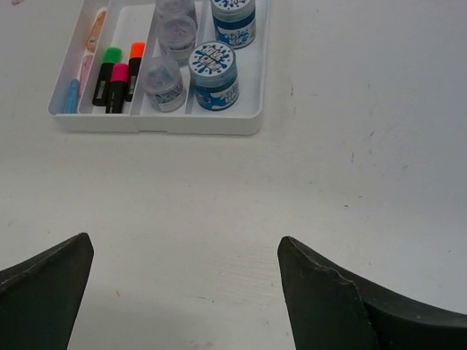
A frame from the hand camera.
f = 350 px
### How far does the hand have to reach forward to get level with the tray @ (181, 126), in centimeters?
approximately 32 cm

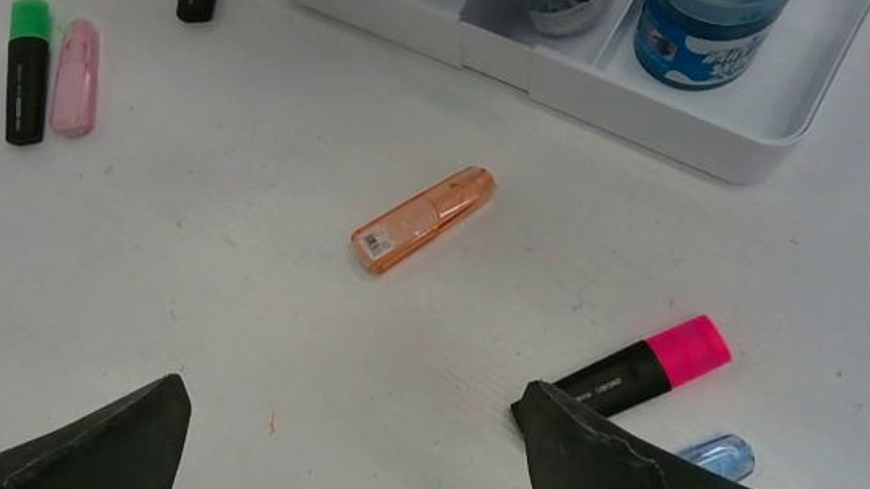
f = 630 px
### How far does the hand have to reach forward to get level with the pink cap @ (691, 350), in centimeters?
approximately 10 cm

